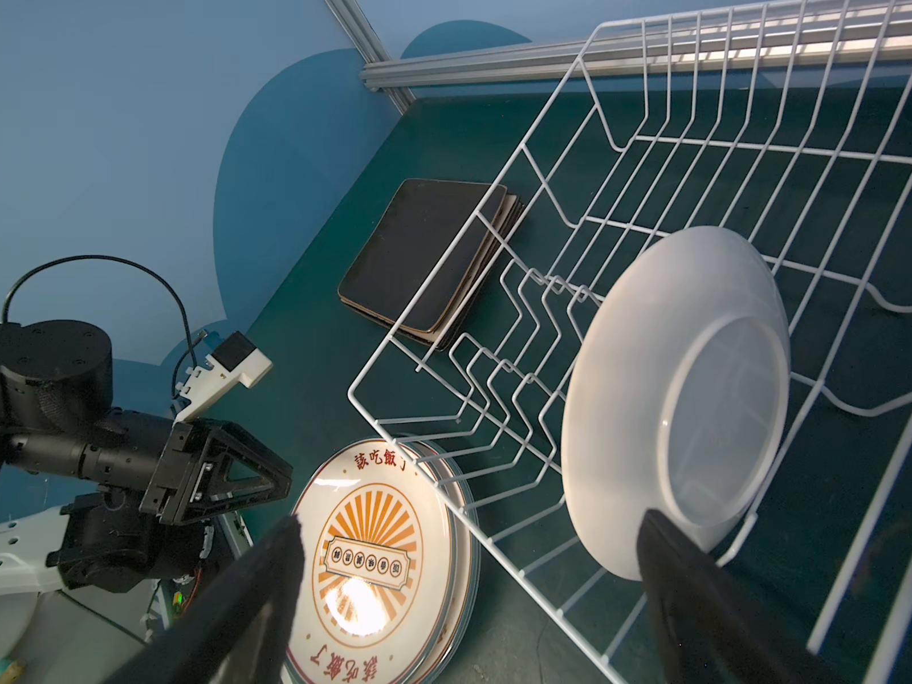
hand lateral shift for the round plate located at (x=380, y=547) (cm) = 8.0 to the left
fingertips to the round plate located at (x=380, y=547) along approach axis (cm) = 18.3
